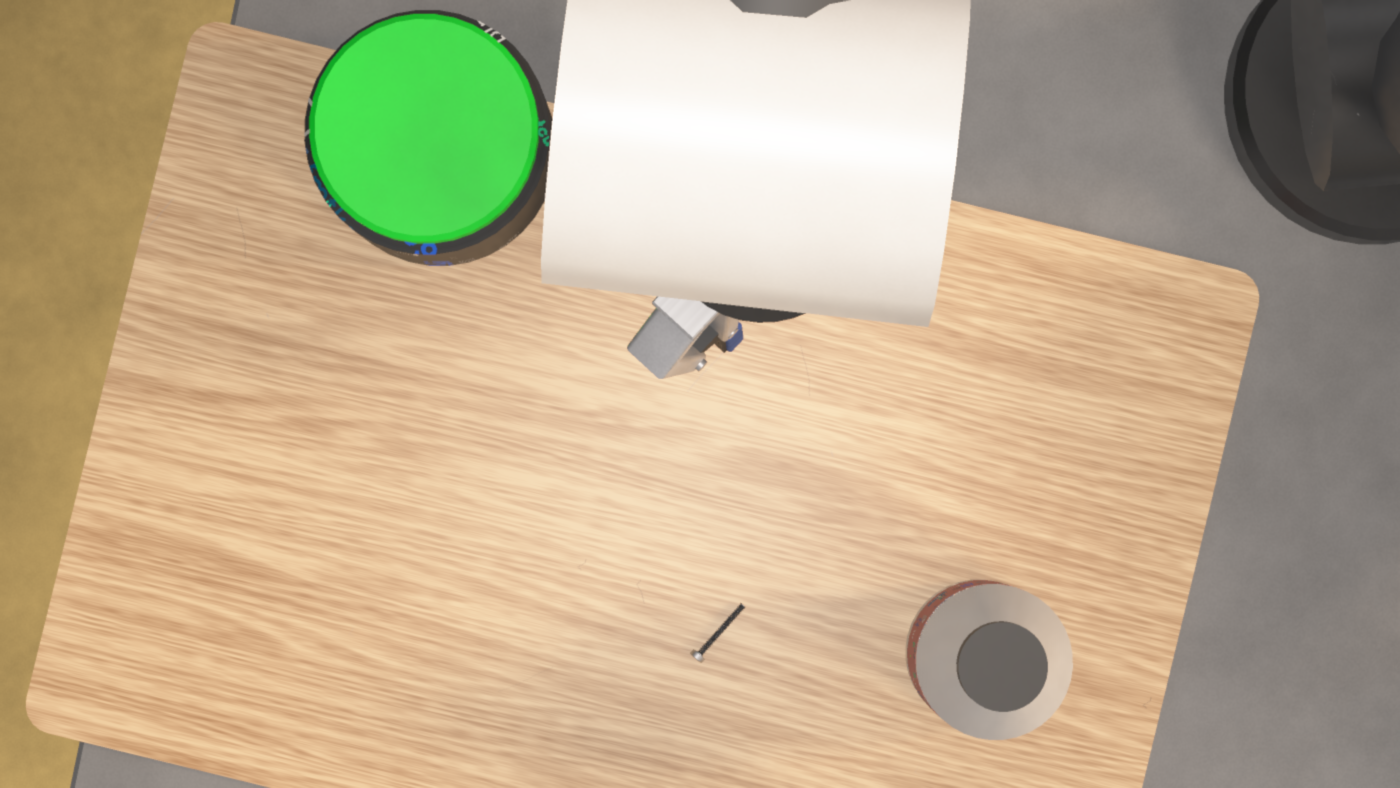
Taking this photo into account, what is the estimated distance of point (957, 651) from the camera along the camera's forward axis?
4.899 feet

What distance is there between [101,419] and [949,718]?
334mm

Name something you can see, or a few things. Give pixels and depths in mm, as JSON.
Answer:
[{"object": "jar", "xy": [430, 137], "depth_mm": 1505}]

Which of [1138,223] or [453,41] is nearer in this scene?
[453,41]

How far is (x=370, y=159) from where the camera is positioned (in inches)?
59.25

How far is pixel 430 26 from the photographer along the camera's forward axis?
4.941ft

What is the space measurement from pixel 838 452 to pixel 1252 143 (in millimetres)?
187

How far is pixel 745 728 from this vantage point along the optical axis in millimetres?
1606

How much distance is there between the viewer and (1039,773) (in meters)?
1.60

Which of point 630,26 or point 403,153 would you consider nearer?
point 630,26

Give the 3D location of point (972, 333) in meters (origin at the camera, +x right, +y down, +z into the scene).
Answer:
(0.099, -0.022, 1.609)

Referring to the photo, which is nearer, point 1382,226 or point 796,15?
point 796,15

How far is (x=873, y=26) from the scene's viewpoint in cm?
120.5

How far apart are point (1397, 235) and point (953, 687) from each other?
240 millimetres

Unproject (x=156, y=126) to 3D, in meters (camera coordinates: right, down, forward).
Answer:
(-0.315, -0.155, 2.559)

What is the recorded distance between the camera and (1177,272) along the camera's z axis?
5.280 ft

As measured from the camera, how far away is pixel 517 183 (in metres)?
1.50

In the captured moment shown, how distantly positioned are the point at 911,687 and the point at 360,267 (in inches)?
9.93
